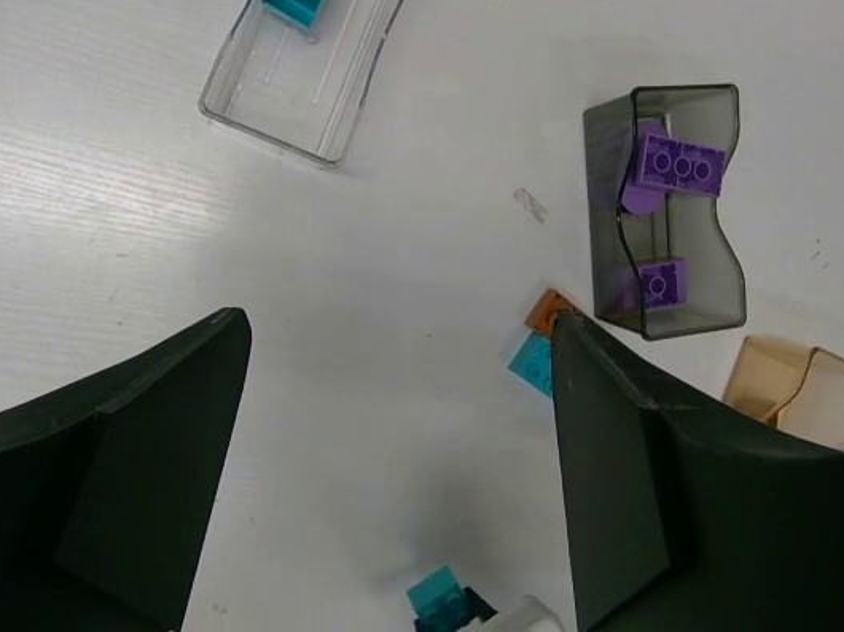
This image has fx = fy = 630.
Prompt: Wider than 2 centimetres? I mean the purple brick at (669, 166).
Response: yes

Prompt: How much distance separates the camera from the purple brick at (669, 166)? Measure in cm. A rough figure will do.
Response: ~41 centimetres

